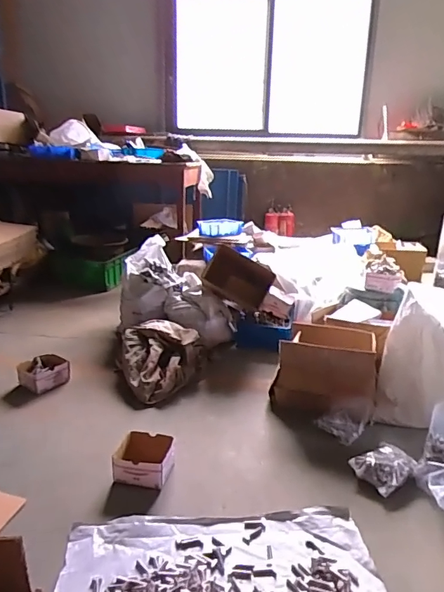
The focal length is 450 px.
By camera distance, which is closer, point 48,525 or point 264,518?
point 264,518

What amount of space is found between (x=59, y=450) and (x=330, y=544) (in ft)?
2.891

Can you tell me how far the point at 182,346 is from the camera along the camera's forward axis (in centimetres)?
198.9

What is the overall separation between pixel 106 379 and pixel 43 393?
0.265 meters

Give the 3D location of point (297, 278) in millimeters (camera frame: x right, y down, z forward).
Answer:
(423, -98, 2548)

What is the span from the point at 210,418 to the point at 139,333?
1.854 feet

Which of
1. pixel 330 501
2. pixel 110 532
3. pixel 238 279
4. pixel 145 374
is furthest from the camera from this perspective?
pixel 238 279

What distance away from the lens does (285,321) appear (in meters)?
2.451

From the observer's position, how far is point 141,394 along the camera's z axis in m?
1.843

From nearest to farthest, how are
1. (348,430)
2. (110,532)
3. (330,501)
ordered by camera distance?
1. (110,532)
2. (330,501)
3. (348,430)

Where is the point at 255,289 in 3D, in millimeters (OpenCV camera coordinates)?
(181, -36, 2467)

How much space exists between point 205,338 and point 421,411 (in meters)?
1.076

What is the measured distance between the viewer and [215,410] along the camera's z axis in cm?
182.6

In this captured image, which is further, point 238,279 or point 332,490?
point 238,279

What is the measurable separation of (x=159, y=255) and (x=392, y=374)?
156.1 centimetres

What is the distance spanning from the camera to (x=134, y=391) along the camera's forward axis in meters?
1.859

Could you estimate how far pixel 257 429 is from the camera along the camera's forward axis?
164.2cm

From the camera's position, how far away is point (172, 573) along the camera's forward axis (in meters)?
1.033

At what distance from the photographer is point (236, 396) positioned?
197.6cm

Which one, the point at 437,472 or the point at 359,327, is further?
the point at 359,327

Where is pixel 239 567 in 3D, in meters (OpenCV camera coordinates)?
(0.041, 0.639, 1.066)

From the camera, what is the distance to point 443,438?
4.760 ft

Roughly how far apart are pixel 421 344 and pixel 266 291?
39.72 inches
